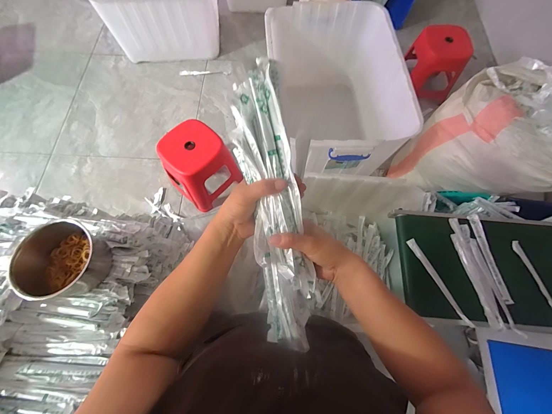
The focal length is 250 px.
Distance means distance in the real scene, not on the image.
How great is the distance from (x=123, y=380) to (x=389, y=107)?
1.292m

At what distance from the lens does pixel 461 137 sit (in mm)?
942

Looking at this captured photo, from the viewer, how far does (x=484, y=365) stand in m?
1.010

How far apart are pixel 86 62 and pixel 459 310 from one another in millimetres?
2370

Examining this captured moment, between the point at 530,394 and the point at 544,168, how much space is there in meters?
0.736

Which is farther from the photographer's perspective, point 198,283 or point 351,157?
point 351,157

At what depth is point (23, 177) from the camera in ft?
4.615

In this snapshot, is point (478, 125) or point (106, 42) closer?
point (478, 125)

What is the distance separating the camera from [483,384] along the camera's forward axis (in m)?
1.019

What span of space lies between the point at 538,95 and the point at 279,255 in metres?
1.036

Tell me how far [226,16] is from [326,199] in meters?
1.621

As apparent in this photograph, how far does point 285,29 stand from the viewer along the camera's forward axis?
1.292m

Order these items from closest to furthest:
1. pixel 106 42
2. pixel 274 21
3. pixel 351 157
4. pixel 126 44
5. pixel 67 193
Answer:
pixel 351 157 < pixel 274 21 < pixel 67 193 < pixel 126 44 < pixel 106 42

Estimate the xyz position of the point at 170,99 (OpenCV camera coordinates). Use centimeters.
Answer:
(-65.6, -67.1, 157.9)

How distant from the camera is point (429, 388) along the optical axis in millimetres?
271

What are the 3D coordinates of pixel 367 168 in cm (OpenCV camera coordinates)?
(42.5, -18.1, 117.9)

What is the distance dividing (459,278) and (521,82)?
685 millimetres

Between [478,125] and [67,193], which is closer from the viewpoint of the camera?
[478,125]

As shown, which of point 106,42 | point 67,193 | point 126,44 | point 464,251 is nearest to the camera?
point 464,251

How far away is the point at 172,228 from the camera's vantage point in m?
0.697

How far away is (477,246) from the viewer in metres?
0.819

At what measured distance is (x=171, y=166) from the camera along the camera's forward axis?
112.6cm

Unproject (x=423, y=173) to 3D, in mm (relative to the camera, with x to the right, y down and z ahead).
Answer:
(686, -156, 1182)
